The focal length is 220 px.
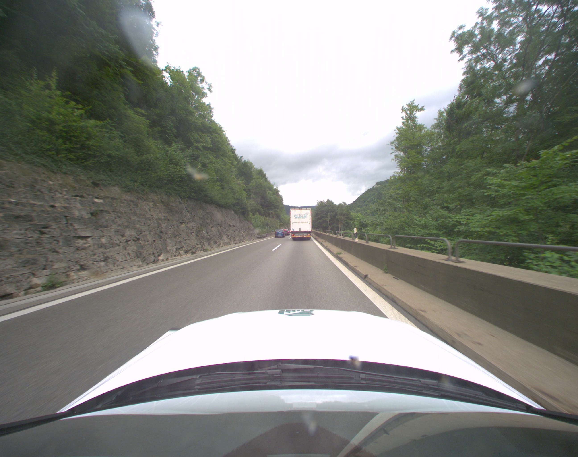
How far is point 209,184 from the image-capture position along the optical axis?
19.6 metres

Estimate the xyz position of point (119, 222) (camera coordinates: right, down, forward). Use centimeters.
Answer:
(-709, -18, 885)

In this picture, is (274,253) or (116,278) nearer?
(116,278)

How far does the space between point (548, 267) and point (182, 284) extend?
410 inches

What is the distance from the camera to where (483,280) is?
10.1ft

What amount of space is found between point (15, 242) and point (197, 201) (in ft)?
39.1

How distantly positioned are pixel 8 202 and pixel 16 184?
66 cm

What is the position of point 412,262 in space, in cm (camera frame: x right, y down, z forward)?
(274, 80, 495)

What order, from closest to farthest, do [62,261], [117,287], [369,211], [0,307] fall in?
[0,307], [117,287], [62,261], [369,211]

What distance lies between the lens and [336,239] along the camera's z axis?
15878 mm

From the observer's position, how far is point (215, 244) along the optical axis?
17175 millimetres

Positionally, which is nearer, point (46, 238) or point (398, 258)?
point (398, 258)

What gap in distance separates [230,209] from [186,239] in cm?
1229

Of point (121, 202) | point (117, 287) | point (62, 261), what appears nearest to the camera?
point (117, 287)

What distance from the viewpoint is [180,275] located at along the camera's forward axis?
23.7 ft

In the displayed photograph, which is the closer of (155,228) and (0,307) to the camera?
(0,307)

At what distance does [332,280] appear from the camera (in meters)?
6.30

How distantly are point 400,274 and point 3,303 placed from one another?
917 cm

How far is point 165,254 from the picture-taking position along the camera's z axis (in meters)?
10.8

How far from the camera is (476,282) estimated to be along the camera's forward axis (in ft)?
10.4

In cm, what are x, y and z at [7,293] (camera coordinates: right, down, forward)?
(-651, 148, 493)

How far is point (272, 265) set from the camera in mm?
9094

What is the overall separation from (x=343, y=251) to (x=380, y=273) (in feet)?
19.5
